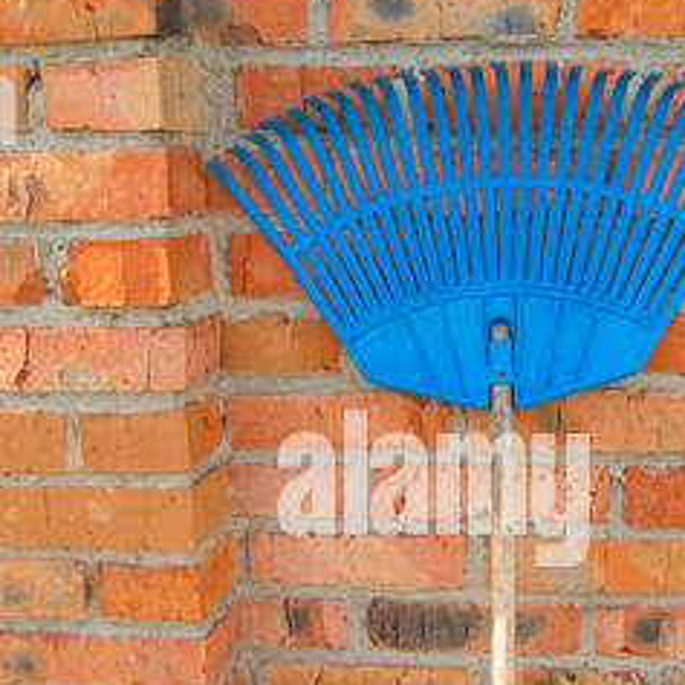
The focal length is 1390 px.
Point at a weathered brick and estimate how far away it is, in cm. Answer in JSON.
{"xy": [443, 4], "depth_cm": 146.1}
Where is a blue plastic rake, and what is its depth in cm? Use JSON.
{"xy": [498, 264], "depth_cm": 147.5}
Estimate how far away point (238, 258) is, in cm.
154.0
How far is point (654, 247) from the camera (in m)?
1.467
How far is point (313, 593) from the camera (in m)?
1.629
